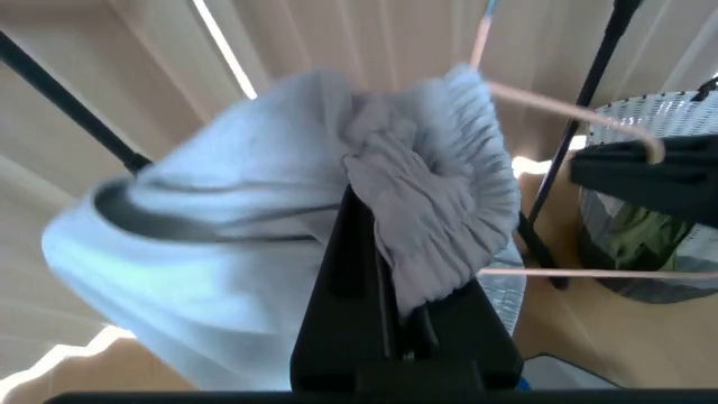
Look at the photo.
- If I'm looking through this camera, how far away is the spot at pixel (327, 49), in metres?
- 0.680 m
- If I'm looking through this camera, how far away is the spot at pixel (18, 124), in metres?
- 0.573 m
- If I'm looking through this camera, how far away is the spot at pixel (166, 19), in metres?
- 0.549 m
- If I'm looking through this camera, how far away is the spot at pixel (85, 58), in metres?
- 0.518 m
